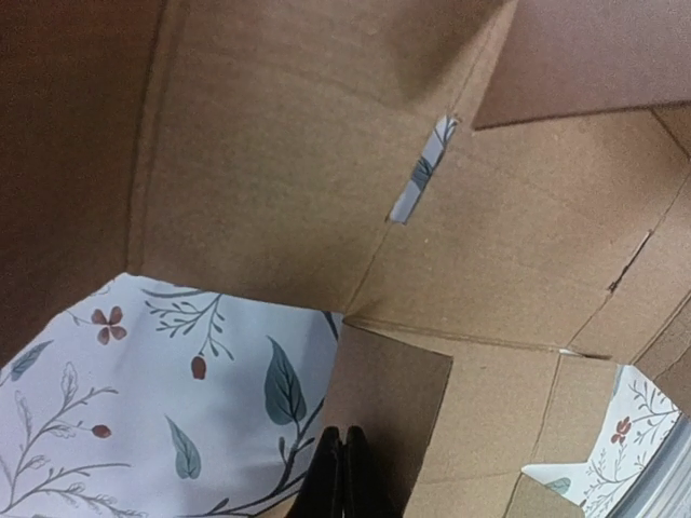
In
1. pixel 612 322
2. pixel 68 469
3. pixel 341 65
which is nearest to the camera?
pixel 341 65

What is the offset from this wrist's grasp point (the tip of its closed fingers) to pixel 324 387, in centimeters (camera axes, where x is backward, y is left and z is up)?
(-3.1, 0.7, 0.5)

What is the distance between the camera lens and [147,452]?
0.109m

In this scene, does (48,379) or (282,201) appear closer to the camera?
(282,201)

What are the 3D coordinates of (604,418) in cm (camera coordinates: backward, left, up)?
(-14.9, -14.0, -8.8)

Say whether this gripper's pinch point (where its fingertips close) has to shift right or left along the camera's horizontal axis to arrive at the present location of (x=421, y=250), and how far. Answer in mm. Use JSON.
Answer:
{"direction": "right", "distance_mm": 21}

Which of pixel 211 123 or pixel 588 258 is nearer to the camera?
pixel 211 123

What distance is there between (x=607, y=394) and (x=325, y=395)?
0.147m

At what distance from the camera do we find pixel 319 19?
0.059 m

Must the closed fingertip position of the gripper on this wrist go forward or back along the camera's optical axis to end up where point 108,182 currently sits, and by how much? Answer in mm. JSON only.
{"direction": "back", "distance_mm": 28}

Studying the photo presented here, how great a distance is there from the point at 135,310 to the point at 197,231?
0.054m

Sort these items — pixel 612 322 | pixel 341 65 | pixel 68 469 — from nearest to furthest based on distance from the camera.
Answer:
pixel 341 65 → pixel 68 469 → pixel 612 322

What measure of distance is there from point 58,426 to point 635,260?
0.237 m

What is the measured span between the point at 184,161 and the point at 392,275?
6.2 cm

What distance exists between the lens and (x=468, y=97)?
7.2cm

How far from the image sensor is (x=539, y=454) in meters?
0.138

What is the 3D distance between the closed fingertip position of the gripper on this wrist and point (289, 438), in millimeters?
36

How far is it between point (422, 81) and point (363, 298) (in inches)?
2.42

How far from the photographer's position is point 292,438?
0.120m

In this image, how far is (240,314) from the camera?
0.393 ft

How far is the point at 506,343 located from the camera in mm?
130

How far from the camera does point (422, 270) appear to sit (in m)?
0.102

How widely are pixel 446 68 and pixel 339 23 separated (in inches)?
0.96

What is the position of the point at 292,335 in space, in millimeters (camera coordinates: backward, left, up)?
(-123, 17, -28)

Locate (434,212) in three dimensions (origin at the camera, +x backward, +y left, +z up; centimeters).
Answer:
(-9.1, -2.3, 1.1)

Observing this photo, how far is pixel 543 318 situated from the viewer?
124 millimetres
